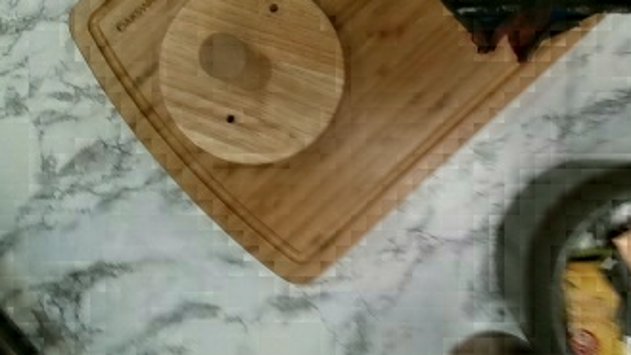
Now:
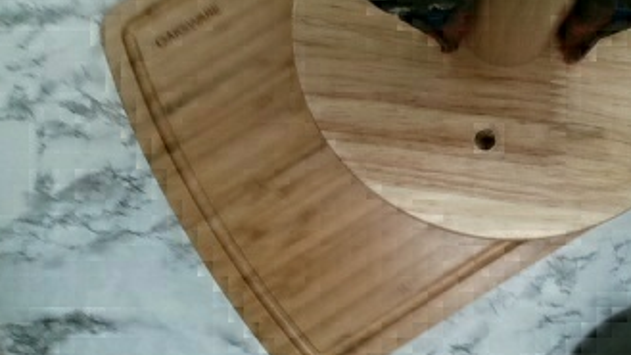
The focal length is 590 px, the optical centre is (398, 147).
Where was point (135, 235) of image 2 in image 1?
[132, 190]
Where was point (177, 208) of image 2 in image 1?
[162, 161]
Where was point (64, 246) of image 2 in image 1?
[75, 211]
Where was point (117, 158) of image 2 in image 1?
[105, 130]
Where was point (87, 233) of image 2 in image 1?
[92, 197]
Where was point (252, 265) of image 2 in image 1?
[232, 195]
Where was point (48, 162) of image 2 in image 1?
[48, 145]
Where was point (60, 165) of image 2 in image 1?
[59, 146]
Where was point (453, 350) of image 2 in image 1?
[408, 232]
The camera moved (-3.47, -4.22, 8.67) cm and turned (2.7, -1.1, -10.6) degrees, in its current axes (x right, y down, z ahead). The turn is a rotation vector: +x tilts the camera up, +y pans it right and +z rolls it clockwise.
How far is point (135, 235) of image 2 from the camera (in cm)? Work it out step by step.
Match in image 1: (132, 190)
Lens distortion: small
With the camera's turn undone = (132, 190) rotated by (-2.7, 1.1, 10.6) degrees = (139, 169)
Parallax in y = 169 - 235 = -66 px
Pixels from centre = 169 - 147 = 22 px
Depth = (focal length * move down - pixels from centre * move ahead) / parallax = (590 * (-4.22) - 22 * 8.67) / (-66) = (-2489.8 - 190.74) / (-66) = -2680.54 / (-66) = 40.6 cm
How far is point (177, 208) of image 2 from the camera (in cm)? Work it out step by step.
Match in image 1: (162, 161)
Lens distortion: small
With the camera's turn undone = (162, 161) rotated by (-2.7, 1.1, 10.6) degrees = (174, 146)
Parallax in y = 146 - 208 = -62 px
Pixels from centre = 146 - 147 = -1 px
Depth = (focal length * move down - pixels from centre * move ahead) / parallax = (590 * (-4.22) - (-1) * 8.67) / (-62) = (-2489.8 - (-8.67)) / (-62) = -2481.13 / (-62) = 40.0 cm
